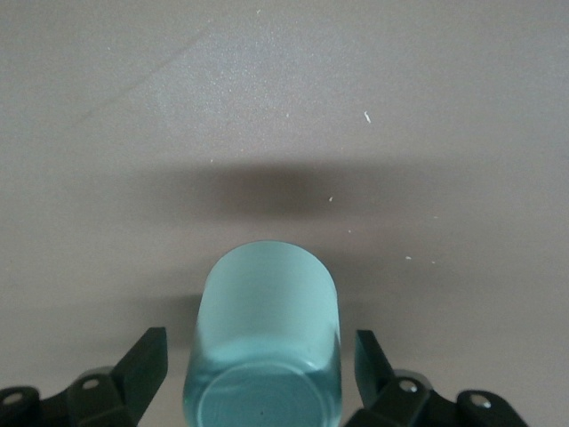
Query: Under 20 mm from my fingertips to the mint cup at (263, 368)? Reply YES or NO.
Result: NO
